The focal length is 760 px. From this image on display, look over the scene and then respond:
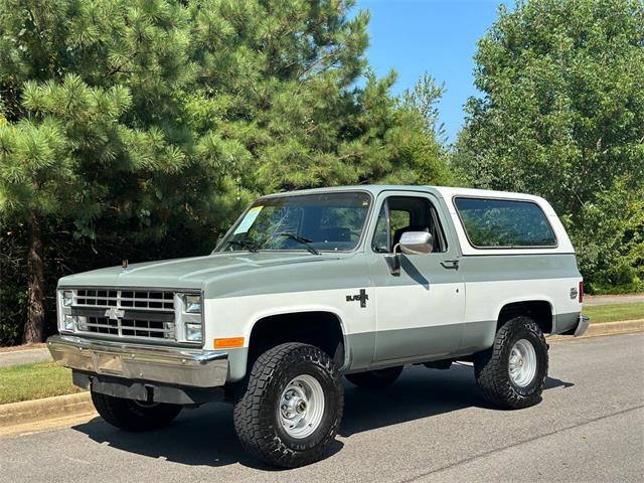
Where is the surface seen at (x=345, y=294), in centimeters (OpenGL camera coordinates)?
(18, -40, -578)

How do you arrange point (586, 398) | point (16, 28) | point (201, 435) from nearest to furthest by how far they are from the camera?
1. point (201, 435)
2. point (586, 398)
3. point (16, 28)

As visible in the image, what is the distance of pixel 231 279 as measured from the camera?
5.14 metres

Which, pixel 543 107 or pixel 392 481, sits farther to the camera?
pixel 543 107

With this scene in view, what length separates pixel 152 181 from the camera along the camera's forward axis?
11711mm

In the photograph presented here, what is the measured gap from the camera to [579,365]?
1024 centimetres

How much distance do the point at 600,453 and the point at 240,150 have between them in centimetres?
777

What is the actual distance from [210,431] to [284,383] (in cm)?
165

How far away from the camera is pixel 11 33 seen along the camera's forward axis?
10.1m

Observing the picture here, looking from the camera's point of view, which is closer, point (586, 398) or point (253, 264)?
point (253, 264)

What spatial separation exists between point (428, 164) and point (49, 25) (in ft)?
46.5

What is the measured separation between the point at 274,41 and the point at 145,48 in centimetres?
745

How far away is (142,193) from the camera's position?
11.9m

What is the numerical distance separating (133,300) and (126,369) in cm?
50

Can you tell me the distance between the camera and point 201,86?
13977mm

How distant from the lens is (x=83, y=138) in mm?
9727

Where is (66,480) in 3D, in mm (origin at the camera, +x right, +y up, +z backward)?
(-1759, -1648, -5219)

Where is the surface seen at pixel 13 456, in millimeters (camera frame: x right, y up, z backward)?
(-2390, -1665, -5867)

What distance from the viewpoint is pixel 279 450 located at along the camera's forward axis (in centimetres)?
525

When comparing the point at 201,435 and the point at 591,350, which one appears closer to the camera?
the point at 201,435

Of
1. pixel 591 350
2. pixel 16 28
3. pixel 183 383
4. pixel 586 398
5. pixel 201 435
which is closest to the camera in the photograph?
pixel 183 383

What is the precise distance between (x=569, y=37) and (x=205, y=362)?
21425mm

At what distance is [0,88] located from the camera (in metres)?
11.0
